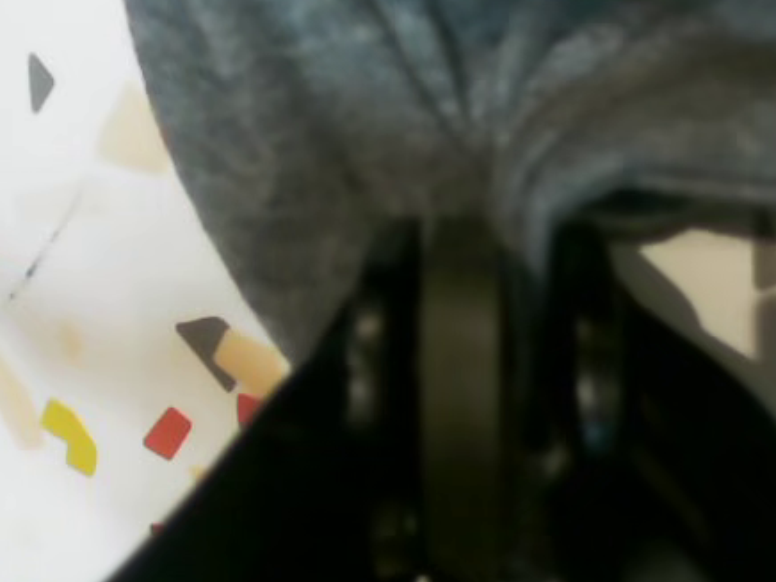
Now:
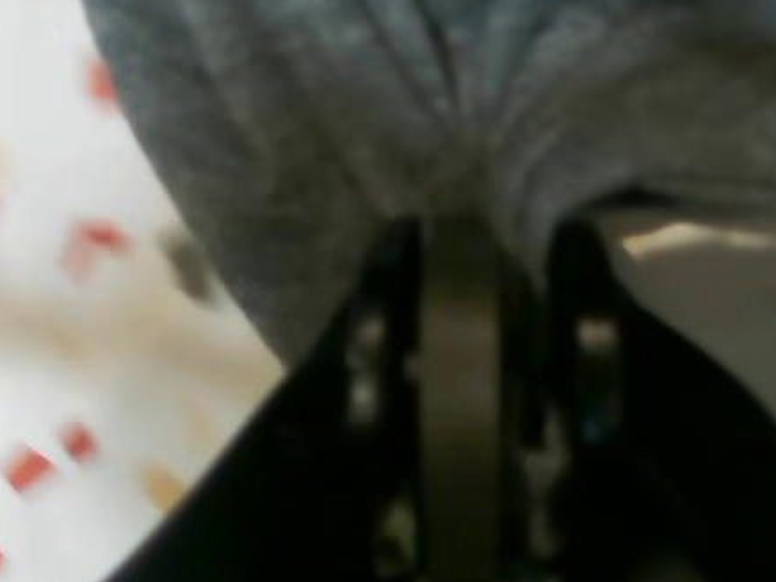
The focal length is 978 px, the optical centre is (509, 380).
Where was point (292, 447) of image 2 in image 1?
on the gripper
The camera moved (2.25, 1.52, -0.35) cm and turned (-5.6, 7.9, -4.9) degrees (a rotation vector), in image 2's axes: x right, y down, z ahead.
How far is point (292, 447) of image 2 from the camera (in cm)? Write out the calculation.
Match in image 1: it moves with the camera, so can't triangulate
Estimated depth: about 8.3 cm
